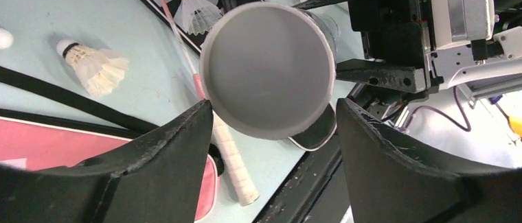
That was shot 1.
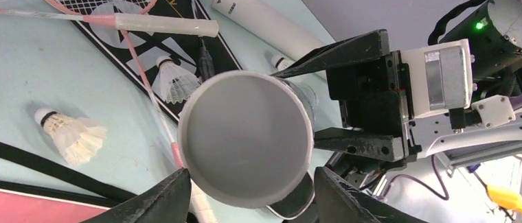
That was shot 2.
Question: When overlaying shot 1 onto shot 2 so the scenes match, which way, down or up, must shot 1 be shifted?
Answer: Down.

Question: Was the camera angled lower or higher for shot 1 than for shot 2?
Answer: Lower.

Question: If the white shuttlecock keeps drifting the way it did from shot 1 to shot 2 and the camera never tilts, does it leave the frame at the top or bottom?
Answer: Bottom.

